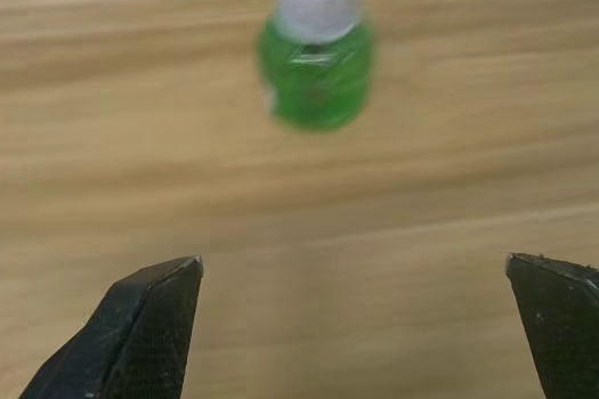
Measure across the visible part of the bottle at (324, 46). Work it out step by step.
Real size ≈ 4.1 cm
Edge pixels: (258, 46), (371, 46)
Size in pixels = 371 − 258 = 113 px
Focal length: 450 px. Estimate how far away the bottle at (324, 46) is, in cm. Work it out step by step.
Depth = focal length × real size / size in pixels = 450 × 4.1 / 113 = 16.3 cm
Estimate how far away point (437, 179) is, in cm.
17.7
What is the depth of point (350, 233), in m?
0.16
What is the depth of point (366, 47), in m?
0.16
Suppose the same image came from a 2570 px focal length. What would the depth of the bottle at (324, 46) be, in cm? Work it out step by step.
Depth = focal length × real size / size in pixels = 2570 × 4.1 / 113 = 93.2 cm
